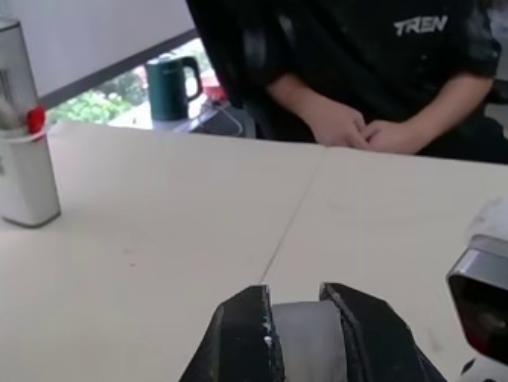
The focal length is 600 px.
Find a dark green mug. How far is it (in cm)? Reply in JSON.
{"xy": [169, 98], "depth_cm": 142.8}
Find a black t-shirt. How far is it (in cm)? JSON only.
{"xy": [379, 32], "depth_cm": 97.2}
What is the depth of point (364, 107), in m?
1.01
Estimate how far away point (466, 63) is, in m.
1.01
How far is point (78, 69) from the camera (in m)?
1.06
